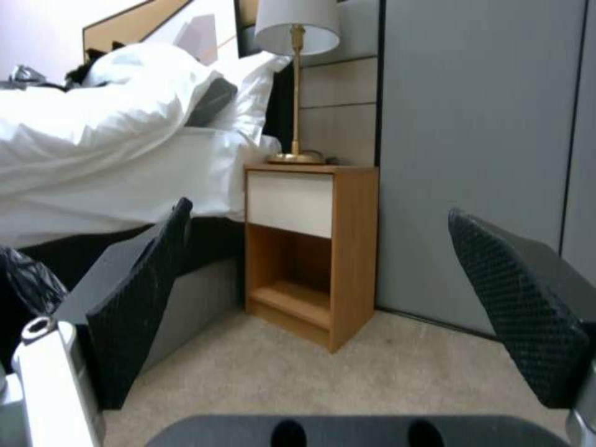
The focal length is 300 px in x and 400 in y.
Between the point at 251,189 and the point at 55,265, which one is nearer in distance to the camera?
the point at 55,265

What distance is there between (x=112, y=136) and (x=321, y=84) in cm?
80.9

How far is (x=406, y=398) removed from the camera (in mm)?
741

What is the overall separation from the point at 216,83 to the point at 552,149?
1056 mm

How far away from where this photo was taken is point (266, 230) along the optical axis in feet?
3.873

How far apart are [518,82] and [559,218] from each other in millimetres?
329

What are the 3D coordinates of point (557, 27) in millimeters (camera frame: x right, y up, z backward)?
(740, 420, -847)

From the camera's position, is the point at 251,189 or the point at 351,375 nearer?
the point at 351,375

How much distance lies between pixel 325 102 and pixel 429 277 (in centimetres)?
64.7

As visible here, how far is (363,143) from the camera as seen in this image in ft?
3.825

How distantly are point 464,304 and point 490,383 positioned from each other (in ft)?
0.916

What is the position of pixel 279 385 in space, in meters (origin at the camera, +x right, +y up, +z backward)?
(-0.045, -0.308, -0.770)

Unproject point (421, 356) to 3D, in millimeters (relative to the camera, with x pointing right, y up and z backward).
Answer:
(379, -301, -915)

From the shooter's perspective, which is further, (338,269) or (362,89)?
(362,89)

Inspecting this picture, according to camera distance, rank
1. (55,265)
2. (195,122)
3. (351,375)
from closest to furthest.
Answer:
1. (55,265)
2. (351,375)
3. (195,122)

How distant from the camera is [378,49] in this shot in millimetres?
1098

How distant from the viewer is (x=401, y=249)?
1142 mm

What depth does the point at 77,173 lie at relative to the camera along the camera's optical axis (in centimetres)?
61.7

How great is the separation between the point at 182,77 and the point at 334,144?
1.983ft

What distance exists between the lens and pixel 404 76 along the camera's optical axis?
3.518 ft

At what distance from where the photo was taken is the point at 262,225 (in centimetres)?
105.2

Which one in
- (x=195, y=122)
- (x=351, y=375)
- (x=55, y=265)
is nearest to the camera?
(x=55, y=265)

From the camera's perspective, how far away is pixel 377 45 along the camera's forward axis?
109.6cm
